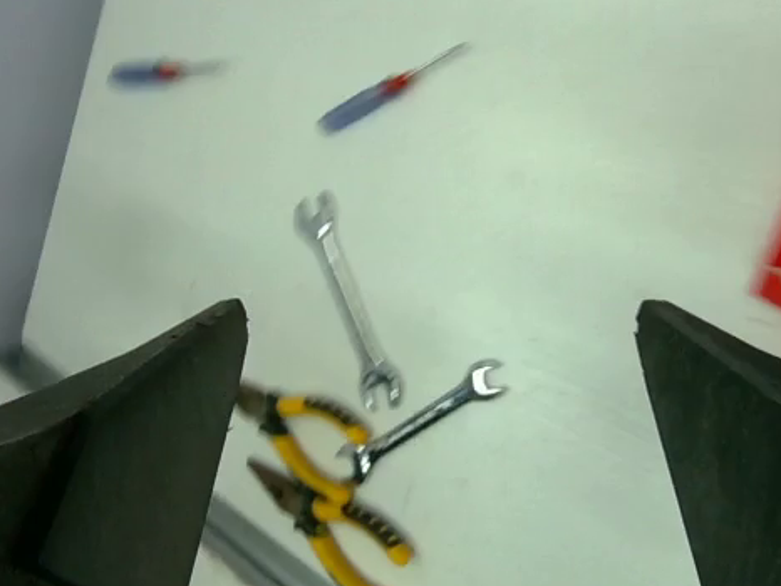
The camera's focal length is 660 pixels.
[request] Assess: does a 500 millimeters forward motion of the gripper take the fingertips past the wrench at (x=315, y=226)? Write 1 for yes and 0 for no.
[reply] 1
[request] To be placed on the wrench at (x=315, y=226), does the pliers at (x=312, y=498) have to go down or up in the frame?
[reply] Up
[request] The gripper should back off from the wrench at (x=315, y=226); which way should it move sideways?
[reply] Right
[request] State which side of the image the pliers at (x=312, y=498) should be moved toward to align with the gripper.
[reply] Right
